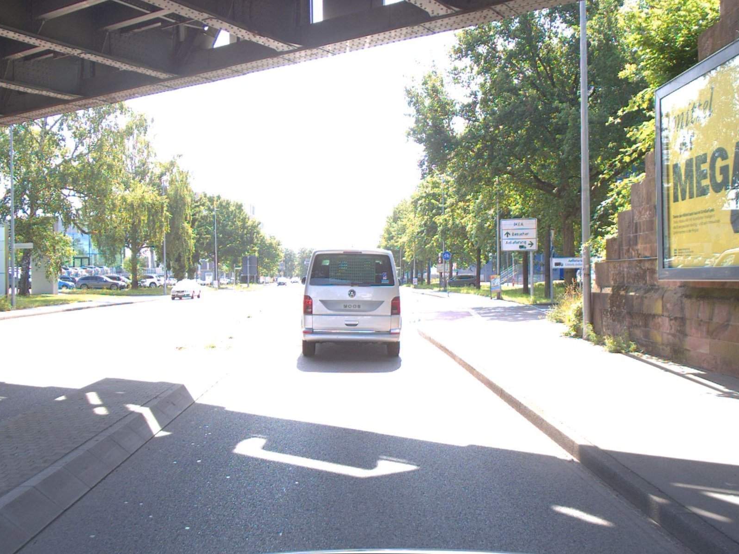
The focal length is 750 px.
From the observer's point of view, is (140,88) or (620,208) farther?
(140,88)

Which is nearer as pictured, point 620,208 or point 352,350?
point 352,350

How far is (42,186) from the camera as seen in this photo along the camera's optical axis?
48.9 meters

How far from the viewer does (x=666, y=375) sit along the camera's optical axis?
10.2m

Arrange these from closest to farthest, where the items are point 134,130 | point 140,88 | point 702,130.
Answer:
point 702,130 → point 140,88 → point 134,130

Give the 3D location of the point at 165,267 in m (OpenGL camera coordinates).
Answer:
(-21.34, 0.97, -78.01)

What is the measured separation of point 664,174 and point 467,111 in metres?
24.1

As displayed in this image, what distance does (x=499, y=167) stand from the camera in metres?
32.0

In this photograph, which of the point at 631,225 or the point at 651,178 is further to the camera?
the point at 631,225

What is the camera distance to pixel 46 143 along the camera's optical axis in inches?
1967

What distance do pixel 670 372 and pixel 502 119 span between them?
23.0 metres

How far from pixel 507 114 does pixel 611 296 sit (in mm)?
18951

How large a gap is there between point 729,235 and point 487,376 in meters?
3.63

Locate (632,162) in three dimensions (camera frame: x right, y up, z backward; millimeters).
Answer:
(4638, 1929, -13146)

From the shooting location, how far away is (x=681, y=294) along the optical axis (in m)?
11.3

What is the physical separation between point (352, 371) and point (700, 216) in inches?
221

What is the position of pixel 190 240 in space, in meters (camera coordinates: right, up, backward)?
(-19.14, 3.73, -79.87)

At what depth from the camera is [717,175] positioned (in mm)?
9689

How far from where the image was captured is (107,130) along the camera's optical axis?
160ft

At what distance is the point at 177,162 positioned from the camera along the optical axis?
236 ft

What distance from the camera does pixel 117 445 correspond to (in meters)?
6.17

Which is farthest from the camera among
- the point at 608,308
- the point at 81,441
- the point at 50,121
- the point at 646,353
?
the point at 50,121

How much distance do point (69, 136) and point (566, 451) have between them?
4820 centimetres
